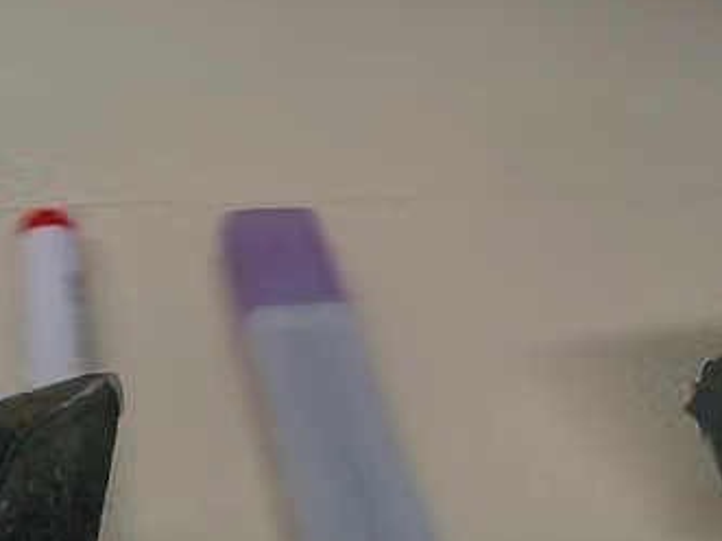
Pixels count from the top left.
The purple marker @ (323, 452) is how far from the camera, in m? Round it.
0.18 meters
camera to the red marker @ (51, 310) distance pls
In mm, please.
206 millimeters
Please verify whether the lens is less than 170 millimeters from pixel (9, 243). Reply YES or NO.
NO
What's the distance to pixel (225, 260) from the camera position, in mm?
220 millimeters
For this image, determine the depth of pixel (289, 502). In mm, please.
177 millimeters
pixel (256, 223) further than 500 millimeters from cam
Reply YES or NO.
NO
